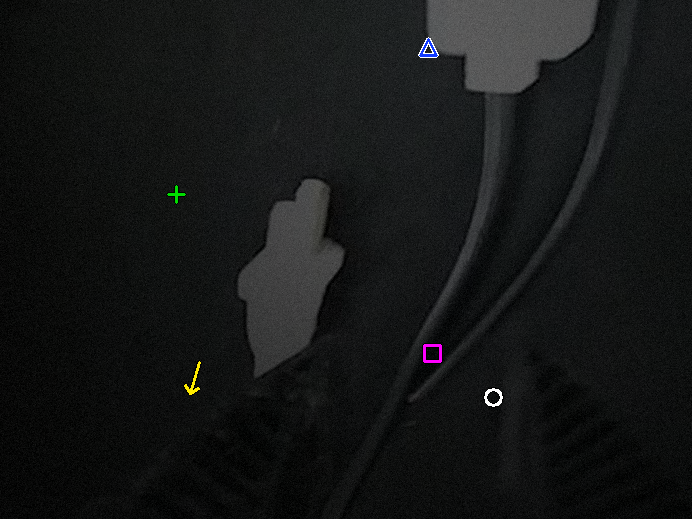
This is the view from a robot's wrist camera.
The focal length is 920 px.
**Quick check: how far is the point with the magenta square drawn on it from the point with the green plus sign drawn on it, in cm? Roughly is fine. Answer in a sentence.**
The distance is about 6 cm.

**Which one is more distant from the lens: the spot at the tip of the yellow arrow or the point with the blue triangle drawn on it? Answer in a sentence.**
The spot at the tip of the yellow arrow lies farther out.

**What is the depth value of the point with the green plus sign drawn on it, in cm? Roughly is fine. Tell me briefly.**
About 20 cm.

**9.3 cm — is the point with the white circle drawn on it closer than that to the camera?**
nope

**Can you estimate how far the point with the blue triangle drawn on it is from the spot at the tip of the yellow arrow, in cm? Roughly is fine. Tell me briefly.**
About 9 cm.

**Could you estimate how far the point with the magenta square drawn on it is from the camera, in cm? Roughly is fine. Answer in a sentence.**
I'd say 20 cm.

